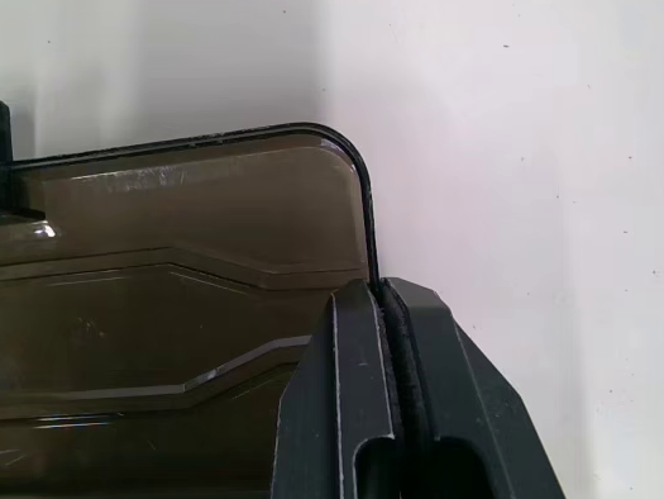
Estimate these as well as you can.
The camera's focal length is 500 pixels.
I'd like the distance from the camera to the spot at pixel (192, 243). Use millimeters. 109 mm from the camera.
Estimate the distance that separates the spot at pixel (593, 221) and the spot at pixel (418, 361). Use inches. Approximately 2.8 in.
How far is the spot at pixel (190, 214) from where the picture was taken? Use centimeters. About 10.9 cm from the camera.
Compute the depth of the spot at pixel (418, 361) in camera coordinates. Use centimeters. About 6.7 cm.
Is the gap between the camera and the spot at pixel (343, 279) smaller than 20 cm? yes
